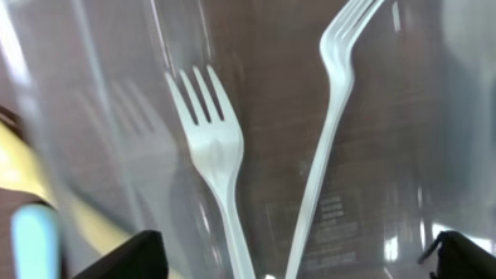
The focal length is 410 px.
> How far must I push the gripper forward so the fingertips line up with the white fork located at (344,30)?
12.2 cm.
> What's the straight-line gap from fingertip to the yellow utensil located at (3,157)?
Estimated at 17.7 cm.
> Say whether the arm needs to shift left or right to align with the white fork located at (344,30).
It's right for the white fork located at (344,30).
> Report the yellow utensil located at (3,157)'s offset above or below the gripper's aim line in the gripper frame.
Move the gripper 3.6 cm down.
